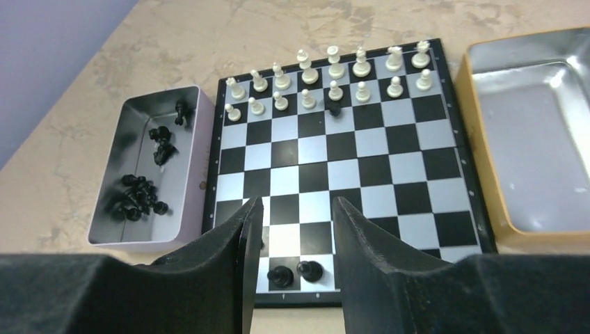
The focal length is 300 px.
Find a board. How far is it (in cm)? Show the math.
Pixel: (382, 156)
Endpoints: (205, 211), (466, 143)
Apparent size = √((466 − 205)² + (211 − 143)²) = 270 px
Actual size ≈ 28.0 cm
Distance from the camera = focal length × actual size ÷ apparent size = 300 × 28.0 ÷ 270 = 31.1 cm
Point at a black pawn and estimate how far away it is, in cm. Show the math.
Pixel: (310, 269)
Endpoints: (297, 271), (322, 271)
Apparent size = 322 − 297 = 25 px
Actual size ≈ 2.3 cm
Distance from the camera = focal length × actual size ÷ apparent size = 300 × 2.3 ÷ 25 = 27.6 cm
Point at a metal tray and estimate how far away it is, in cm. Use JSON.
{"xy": [158, 233], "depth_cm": 35.5}
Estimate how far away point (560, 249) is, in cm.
25.5
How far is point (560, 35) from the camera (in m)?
0.287
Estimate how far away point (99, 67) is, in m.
0.509
